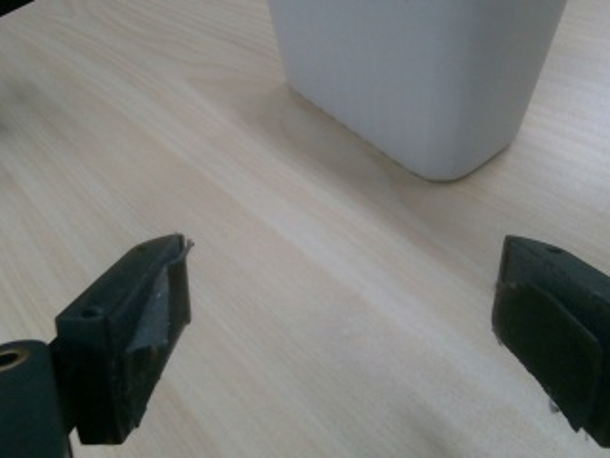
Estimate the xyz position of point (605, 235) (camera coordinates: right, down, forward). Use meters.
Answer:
(0.133, 0.003, 0.183)

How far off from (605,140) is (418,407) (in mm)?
171

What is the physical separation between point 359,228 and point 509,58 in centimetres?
9.5

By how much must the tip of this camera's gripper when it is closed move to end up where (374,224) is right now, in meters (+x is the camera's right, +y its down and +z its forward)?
(0.026, -0.009, 0.092)

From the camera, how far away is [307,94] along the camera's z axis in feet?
0.822

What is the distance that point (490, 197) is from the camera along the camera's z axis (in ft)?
0.668

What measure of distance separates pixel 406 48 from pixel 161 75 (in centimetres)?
21.4

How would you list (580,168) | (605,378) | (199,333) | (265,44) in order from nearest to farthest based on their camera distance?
1. (605,378)
2. (199,333)
3. (580,168)
4. (265,44)

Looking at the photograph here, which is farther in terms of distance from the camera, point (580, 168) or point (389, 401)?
point (580, 168)

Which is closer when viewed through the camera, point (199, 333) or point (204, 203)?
point (199, 333)

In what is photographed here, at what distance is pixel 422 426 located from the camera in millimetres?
150

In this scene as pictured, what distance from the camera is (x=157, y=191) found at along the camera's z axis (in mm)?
238

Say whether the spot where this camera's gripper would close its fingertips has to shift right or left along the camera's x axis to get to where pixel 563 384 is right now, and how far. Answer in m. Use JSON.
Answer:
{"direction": "right", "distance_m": 0.039}

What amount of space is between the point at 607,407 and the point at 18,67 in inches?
17.29

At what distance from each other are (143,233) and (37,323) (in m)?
0.065

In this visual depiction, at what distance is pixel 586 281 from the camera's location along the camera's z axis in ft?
0.240

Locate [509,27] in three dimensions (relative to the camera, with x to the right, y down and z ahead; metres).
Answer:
(0.073, -0.072, 0.148)

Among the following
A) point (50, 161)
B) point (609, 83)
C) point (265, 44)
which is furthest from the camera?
point (265, 44)

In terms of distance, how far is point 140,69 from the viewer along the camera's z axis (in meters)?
0.319

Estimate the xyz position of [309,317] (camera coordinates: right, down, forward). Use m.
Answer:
(0.002, 0.038, 0.180)

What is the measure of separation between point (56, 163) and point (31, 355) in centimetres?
24.7

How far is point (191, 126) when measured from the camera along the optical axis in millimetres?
269

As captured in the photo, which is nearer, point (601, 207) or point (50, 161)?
point (601, 207)

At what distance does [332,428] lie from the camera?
0.503 feet

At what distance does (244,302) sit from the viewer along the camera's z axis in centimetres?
18.9

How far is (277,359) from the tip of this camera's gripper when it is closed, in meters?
0.078

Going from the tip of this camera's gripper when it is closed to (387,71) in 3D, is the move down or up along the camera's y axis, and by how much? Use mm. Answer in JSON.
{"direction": "up", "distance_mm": 75}
